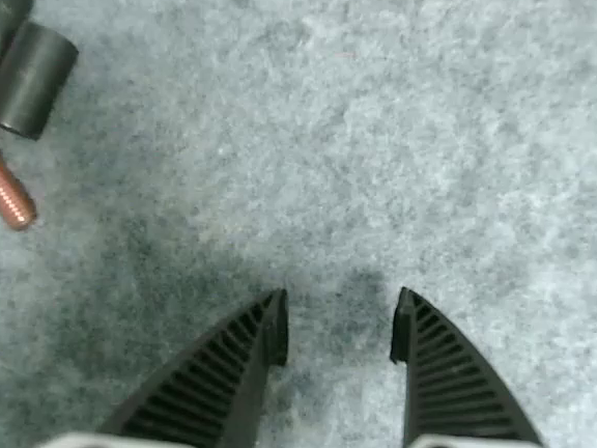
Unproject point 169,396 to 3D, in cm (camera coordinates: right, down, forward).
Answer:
(-2.4, 3.2, 9.0)

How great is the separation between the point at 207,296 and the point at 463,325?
0.072 metres

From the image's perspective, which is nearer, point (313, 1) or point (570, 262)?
point (570, 262)

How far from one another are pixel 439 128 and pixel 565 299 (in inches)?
2.30

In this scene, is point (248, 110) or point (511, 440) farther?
point (248, 110)

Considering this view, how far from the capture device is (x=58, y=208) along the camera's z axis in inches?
5.82

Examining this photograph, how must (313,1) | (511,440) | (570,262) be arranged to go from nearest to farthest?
(511,440)
(570,262)
(313,1)

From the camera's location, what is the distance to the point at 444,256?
13.0 cm

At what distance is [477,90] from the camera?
0.446 feet

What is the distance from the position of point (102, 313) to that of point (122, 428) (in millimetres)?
70

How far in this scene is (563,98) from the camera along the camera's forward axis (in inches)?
5.20

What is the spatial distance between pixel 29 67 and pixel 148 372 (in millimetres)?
99

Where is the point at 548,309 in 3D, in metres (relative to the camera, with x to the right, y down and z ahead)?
(0.067, 0.023, 0.124)

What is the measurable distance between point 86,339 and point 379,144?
103mm

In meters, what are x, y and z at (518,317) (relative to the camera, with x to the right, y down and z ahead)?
(0.060, 0.025, 0.124)

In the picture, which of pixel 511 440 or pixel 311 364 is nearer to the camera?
pixel 511 440

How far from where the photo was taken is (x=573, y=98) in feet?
0.432

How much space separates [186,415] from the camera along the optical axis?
0.087 m

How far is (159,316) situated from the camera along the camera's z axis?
0.454 feet

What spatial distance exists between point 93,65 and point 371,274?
0.110 metres

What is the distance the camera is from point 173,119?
0.483 feet

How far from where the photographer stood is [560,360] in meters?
0.121

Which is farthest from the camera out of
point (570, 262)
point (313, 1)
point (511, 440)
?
point (313, 1)
